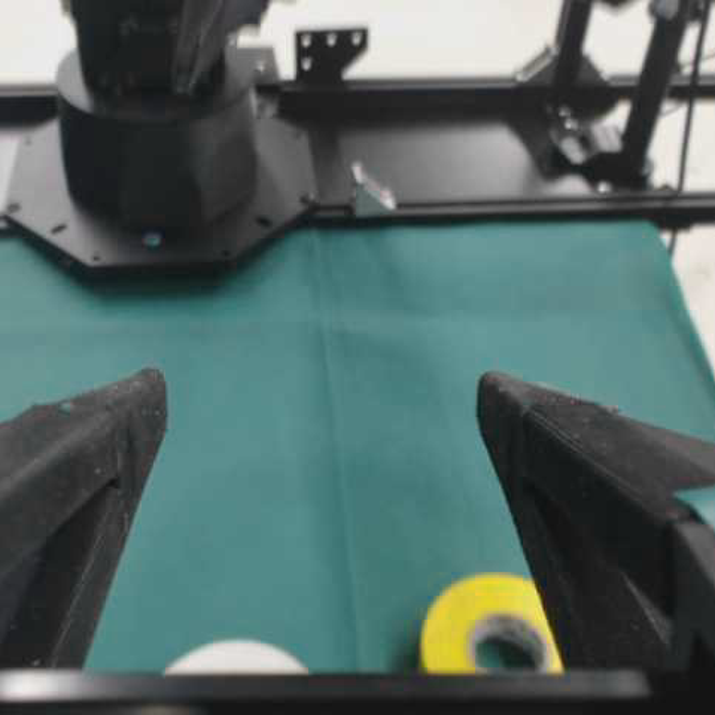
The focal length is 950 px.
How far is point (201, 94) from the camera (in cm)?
58.7
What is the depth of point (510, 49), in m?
1.67
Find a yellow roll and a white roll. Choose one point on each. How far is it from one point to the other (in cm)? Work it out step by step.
Yellow roll: at (490, 629), depth ~ 42.7 cm
White roll: at (237, 657), depth ~ 40.1 cm
Gap across the image ~ 11.2 cm
Depth gap = 42.7 - 40.1 = 2.6 cm
Straight-line distance = sqrt(gap across the image**2 + depth gap**2) = sqrt(11.2**2 + 2.6**2) = 11.5 cm
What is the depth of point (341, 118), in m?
0.76
